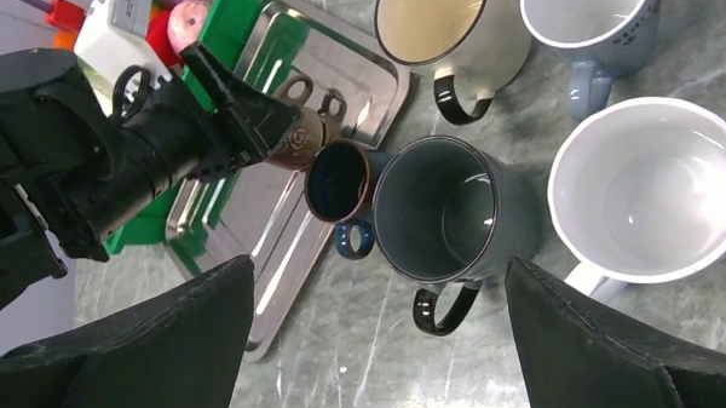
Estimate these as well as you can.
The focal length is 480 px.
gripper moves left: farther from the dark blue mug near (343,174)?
no
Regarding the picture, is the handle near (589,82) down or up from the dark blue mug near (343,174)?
up
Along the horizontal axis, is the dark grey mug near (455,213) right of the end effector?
yes
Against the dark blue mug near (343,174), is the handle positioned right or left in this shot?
right
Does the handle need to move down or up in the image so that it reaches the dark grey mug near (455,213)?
down
